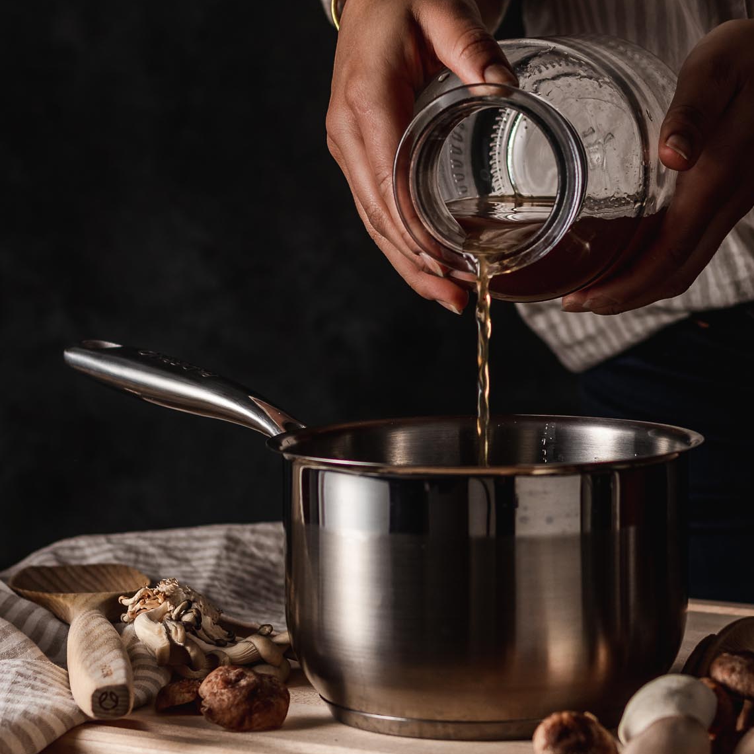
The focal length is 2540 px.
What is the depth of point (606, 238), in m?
1.141
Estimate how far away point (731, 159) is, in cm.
114.1
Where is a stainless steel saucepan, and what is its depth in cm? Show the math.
Position in the image: (462, 556)
Edges: (66, 355), (681, 632)
Span in pixels = sqrt((681 - 66)**2 + (632 - 355)**2) = 675 px
Real span ~ 27.6 cm
Distance = focal length * real span / span in pixels = 2540 * 27.6 / 675 = 103.9 cm
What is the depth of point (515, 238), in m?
1.137
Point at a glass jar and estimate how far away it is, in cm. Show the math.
Position in the image: (536, 164)
Edges: (421, 244), (673, 75)
Span in pixels = sqrt((673 - 421)**2 + (244 - 75)**2) = 303 px
Real span ~ 13.7 cm
Distance = focal length * real span / span in pixels = 2540 * 13.7 / 303 = 114.8 cm
